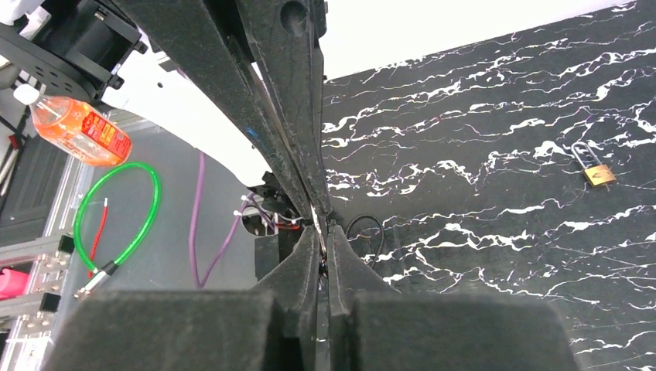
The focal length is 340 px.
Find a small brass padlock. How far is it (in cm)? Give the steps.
Pixel: (599, 177)
Edges: (575, 143), (605, 184)
Apparent size = sqrt((605 - 575)^2 + (184 - 143)^2) = 51 px
Actual size: about 7.5 cm
Distance from the camera = focal length * actual size / apparent size = 340 * 7.5 / 51 = 50.0 cm
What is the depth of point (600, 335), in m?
0.394
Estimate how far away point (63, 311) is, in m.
0.585
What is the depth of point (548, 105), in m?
0.543
